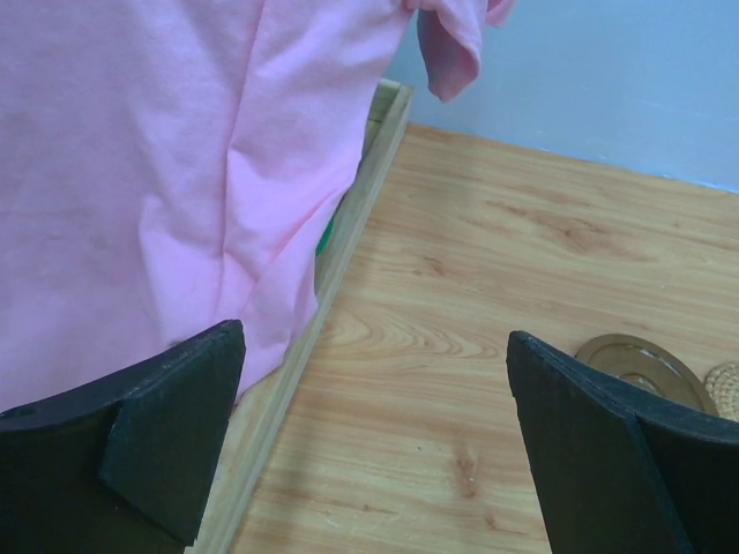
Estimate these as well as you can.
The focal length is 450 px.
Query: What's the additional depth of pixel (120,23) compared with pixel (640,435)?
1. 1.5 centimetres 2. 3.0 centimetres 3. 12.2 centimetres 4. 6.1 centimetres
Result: 3
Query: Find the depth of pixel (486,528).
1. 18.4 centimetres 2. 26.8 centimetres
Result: 2
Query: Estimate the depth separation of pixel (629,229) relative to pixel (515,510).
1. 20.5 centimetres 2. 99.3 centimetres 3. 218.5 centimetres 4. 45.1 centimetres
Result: 1
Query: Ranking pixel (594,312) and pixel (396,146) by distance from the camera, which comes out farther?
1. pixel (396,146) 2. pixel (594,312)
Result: 1
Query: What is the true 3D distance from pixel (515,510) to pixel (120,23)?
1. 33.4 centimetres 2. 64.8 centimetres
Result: 1
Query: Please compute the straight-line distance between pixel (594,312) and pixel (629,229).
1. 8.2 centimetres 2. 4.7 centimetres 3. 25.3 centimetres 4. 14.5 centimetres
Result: 4
